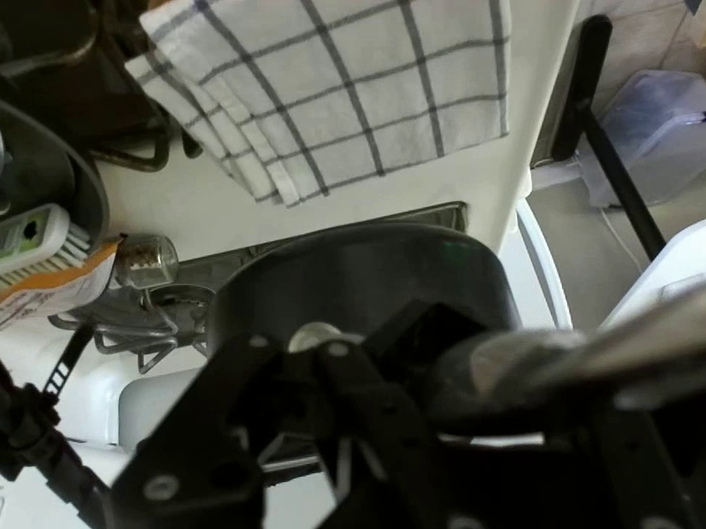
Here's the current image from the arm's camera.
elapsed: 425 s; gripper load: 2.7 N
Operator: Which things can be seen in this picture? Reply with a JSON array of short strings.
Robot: ["checked cloth", "black rounded object", "brush with pale bristles", "small glass jar", "orange and white packet", "metal wire rack", "black gripper parts", "clear plastic container"]
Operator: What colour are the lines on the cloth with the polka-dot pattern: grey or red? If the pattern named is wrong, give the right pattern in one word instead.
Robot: Checked
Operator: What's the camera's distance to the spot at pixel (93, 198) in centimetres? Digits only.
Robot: 30.4
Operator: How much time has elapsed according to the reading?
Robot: The elapsed time is 425 s.
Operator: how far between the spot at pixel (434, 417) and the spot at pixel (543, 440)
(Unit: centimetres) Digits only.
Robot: 1.8
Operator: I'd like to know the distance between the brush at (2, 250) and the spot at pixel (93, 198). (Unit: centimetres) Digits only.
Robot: 6.5
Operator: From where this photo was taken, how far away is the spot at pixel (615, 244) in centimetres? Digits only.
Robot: 199.8
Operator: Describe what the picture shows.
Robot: A robot gripper's black parts are in front of a dark rounded object on a white surface, with a folded cloth, a brush, a jar and a wire rack nearby.
